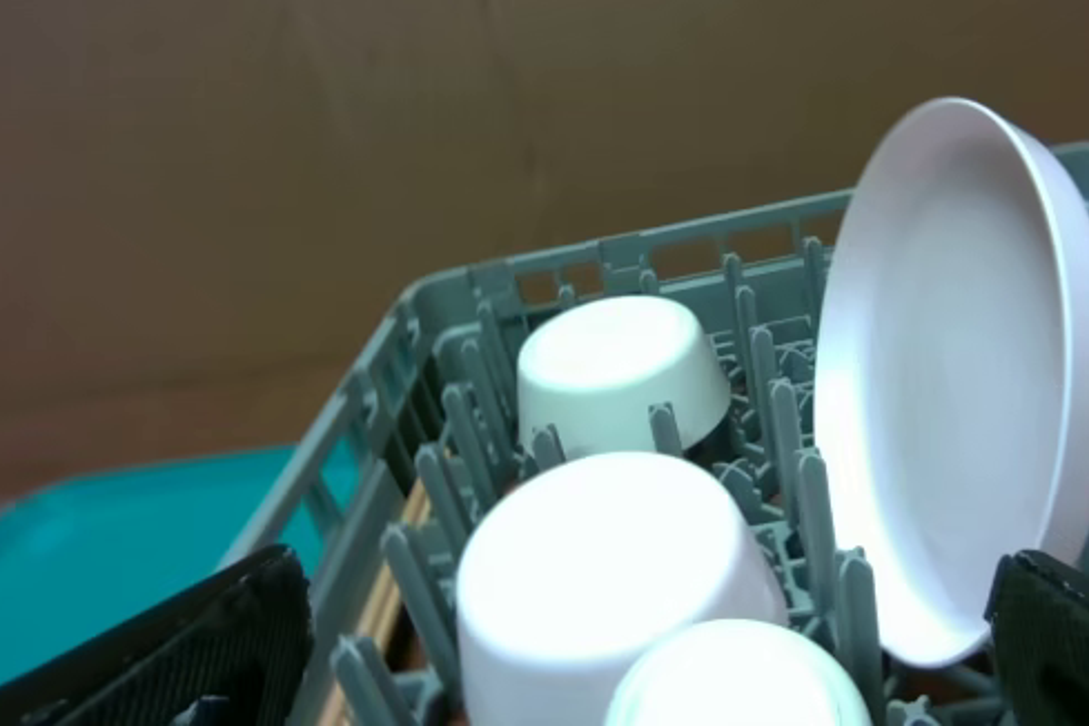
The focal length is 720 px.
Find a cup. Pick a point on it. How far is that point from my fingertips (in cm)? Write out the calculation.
Where the fingertips would meet: pixel (648, 587), depth ≈ 9.5 cm
Cup: pixel (722, 680), depth ≈ 15.3 cm
Forward = object depth - fingertip depth = 15.3 - 9.5 = 5.8 cm
Right of the fingertips ≈ 1.6 cm
Down from the fingertips ≈ 4.1 cm
Distance = √(forward² + right² + down²) = √(5.8² + 1.6² + 4.1²) = 7.3 cm
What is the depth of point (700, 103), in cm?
55.3
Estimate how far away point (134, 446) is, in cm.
59.8
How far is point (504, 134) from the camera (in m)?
0.572
